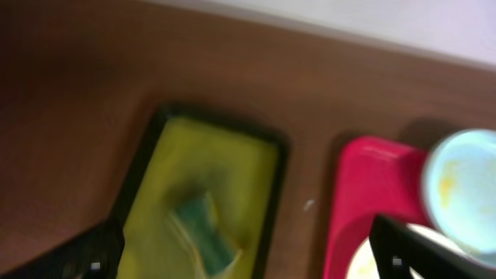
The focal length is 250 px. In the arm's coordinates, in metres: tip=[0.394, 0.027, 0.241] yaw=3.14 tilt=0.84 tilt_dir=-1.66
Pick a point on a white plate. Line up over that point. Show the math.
White plate: pixel (459, 177)
Spot straight below the gripper: (228, 237)
Error right in the picture ≈ 0.340 m
Error up in the picture ≈ 0.085 m
Picture right, in the arm's axes = (cos(yaw), sin(yaw)) = (cos(3.14), sin(3.14)) = (-1.000, 0.002)
Picture up, in the arm's axes = (-sin(yaw), cos(yaw)) = (-0.002, -1.000)
Move = error right * picture right + error up * picture up = 0.340 * (-1.000, 0.002) + 0.085 * (-0.002, -1.000) = (-0.340, -0.084) m
Target = tip + move = (0.394, 0.027) + (-0.340, -0.084) = (0.054, -0.057) m
Distance to move = sqrt((-0.340)^2 + (-0.084)^2) = 0.350 m
Lined up to begin with (within 0.02 m)? 0.350 >= 0.02, so no
